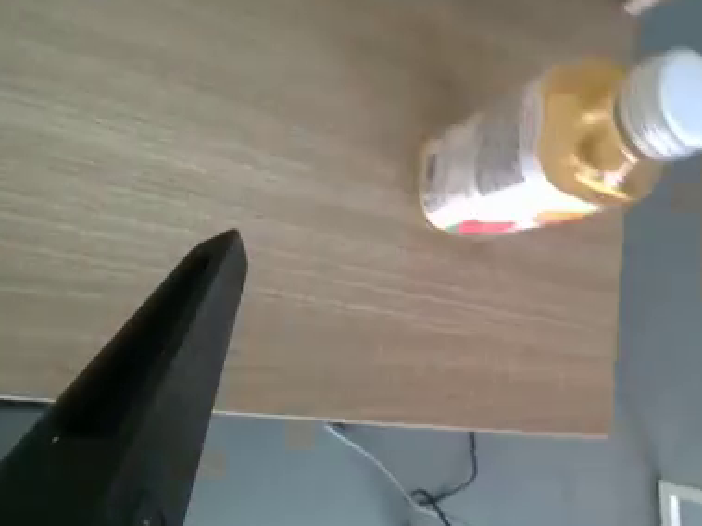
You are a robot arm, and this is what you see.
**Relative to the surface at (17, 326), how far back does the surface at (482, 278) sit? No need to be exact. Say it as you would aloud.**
nine centimetres

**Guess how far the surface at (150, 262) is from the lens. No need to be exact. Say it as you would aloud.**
twenty-nine centimetres

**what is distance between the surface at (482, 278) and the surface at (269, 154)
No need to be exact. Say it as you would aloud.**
fourteen centimetres

